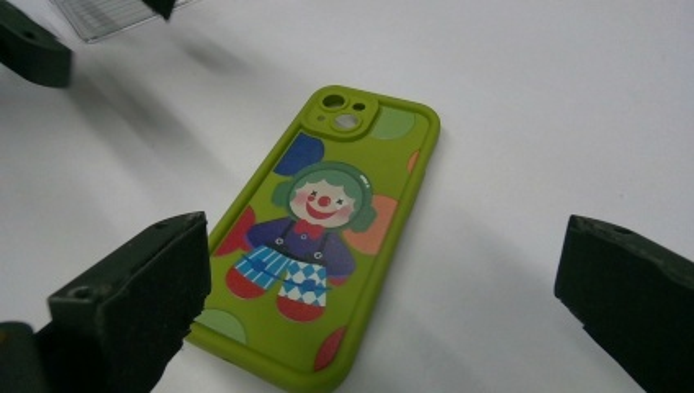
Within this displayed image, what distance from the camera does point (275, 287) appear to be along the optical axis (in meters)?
0.139

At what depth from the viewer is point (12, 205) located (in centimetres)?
18.7

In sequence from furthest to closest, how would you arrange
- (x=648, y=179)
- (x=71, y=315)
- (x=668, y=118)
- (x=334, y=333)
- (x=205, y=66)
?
(x=205, y=66) > (x=668, y=118) > (x=648, y=179) > (x=334, y=333) > (x=71, y=315)

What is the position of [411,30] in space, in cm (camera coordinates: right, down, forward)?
(4.8, -12.4, 26.6)

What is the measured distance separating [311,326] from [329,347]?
10mm

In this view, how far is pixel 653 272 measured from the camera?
65 millimetres

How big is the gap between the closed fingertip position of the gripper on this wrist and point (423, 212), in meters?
0.063

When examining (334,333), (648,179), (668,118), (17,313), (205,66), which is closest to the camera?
(334,333)

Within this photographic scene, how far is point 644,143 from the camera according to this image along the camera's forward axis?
18.6cm

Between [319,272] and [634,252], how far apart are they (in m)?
0.101

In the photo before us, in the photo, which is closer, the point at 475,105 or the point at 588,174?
the point at 588,174

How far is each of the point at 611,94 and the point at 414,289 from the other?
0.576ft

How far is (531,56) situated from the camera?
239 millimetres

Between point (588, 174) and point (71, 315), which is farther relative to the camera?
point (588, 174)

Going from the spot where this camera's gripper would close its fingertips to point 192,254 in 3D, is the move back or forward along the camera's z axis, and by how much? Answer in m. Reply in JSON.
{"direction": "back", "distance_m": 0.035}

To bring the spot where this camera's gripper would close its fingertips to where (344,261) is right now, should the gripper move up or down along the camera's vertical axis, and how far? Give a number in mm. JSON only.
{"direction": "down", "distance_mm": 20}

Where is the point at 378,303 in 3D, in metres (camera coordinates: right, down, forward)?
(0.013, 0.044, 0.144)

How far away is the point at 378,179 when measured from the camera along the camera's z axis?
0.169m

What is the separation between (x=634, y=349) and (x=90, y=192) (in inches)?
9.07

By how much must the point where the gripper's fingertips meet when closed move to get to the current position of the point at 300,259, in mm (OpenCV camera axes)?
(-28, 19, 34)

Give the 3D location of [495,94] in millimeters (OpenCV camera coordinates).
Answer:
(91, -63, 217)

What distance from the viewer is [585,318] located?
3.18 inches

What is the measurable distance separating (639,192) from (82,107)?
1.072 ft

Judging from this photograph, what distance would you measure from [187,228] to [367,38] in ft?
0.749

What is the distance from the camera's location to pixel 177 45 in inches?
10.75

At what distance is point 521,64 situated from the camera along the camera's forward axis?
9.19 inches

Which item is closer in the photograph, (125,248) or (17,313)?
(125,248)
